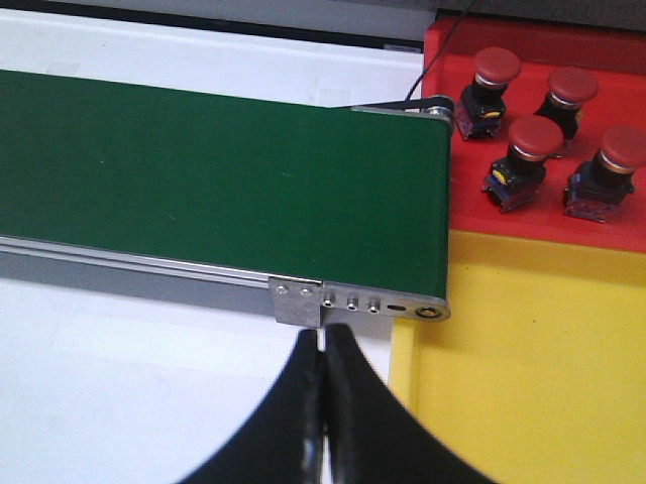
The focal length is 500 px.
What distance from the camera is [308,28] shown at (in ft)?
1.77

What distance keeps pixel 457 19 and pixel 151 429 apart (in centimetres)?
44.5

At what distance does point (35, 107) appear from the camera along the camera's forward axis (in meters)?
0.38

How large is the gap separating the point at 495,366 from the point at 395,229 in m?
0.12

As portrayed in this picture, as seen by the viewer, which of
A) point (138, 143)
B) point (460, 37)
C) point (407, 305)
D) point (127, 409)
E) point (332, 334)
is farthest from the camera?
point (460, 37)

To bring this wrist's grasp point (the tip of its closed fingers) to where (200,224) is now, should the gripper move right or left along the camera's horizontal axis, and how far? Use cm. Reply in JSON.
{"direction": "left", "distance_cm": 8.2}

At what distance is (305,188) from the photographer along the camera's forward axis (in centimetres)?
34.4

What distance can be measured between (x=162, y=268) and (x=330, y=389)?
251mm

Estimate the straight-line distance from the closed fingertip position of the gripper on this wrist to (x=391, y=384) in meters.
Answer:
0.21

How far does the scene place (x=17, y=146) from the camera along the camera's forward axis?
0.36m

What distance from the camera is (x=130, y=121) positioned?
14.80 inches

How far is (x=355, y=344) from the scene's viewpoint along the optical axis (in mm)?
100

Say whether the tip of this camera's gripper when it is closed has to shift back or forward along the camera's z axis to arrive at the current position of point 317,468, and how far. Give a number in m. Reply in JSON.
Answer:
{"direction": "back", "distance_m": 0.052}

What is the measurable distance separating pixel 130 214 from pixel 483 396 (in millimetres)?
265

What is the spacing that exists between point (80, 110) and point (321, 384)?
36.6cm

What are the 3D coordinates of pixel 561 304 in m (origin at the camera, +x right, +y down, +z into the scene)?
(0.178, 0.054, 0.369)

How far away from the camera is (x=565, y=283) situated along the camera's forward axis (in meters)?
0.38

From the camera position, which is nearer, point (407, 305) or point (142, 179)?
point (407, 305)

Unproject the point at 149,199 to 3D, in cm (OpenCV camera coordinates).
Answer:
(-11.5, -2.1, 33.8)

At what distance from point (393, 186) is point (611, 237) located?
0.546 ft

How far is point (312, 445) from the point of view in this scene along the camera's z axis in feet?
0.23

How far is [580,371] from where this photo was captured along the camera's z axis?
0.34 metres

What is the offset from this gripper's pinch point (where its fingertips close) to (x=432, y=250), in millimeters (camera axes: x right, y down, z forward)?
(69, -19, 200)

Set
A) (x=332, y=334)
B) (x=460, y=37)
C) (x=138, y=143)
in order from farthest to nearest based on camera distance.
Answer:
(x=460, y=37) > (x=138, y=143) > (x=332, y=334)

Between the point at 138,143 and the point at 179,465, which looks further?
the point at 138,143

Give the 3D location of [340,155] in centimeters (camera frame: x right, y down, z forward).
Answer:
(1.5, -5.4, 35.9)
